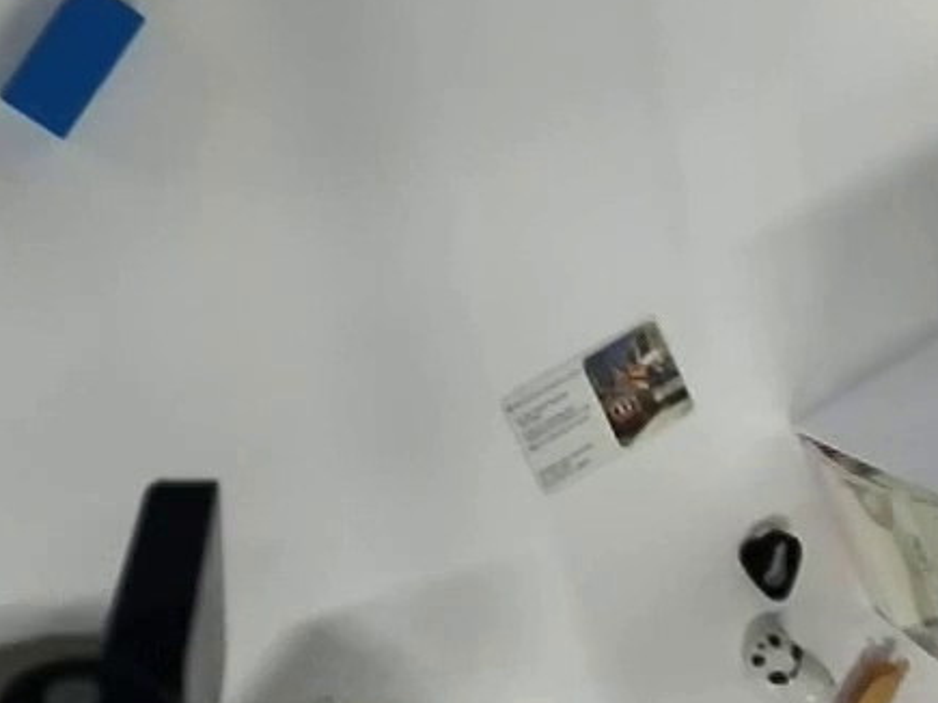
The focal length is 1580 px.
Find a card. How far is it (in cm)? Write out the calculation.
Pixel: (604, 402)
Edge pixels: (522, 446), (677, 367)
Apparent span = √((677 − 522)² + (446 − 367)²) = 174 px
True span ≈ 8.3 cm
Depth = focal length × true span ÷ apparent span = 1580 × 8.3 ÷ 174 = 75.4 cm
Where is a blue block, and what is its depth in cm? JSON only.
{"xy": [76, 50], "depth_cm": 64.1}
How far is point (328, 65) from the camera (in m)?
0.68
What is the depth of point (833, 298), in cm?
75.4
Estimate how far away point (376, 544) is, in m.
0.73
